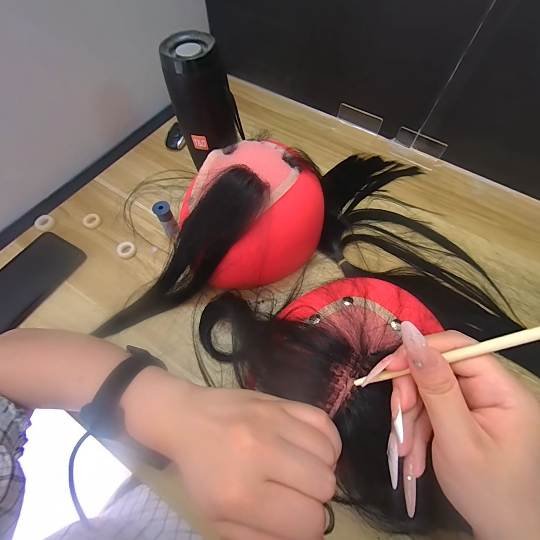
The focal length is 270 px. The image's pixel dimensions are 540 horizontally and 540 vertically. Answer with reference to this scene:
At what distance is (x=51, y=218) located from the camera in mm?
393

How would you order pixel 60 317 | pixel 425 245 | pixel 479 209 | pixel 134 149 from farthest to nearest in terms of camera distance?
1. pixel 134 149
2. pixel 479 209
3. pixel 425 245
4. pixel 60 317

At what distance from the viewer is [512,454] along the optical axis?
13.1cm

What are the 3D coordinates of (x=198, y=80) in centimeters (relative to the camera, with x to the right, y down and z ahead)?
(-7.7, -20.4, 28.5)

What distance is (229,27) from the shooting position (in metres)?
0.47

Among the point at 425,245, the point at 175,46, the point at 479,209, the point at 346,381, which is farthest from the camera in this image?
the point at 479,209

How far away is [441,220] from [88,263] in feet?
1.68

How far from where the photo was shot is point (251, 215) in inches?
10.35

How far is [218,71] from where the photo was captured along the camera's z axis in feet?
0.94

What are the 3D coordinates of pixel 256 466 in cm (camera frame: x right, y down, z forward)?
(-0.7, 10.7, 14.4)

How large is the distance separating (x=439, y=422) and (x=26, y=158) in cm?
49.6

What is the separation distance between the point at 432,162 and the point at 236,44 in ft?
1.37

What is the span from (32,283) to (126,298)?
0.18 m

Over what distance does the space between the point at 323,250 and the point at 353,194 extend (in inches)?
4.76

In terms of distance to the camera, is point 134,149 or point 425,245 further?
point 134,149

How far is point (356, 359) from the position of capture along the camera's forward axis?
19.3 centimetres

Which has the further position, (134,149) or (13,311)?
(134,149)

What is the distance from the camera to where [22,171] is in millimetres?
346

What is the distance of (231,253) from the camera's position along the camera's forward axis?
0.28 m

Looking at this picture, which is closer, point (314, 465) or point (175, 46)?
point (314, 465)

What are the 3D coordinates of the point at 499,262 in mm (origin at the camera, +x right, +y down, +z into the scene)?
(321, -10, 371)

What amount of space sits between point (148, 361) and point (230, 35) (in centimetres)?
56.8

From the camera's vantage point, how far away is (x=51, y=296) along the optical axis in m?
0.34
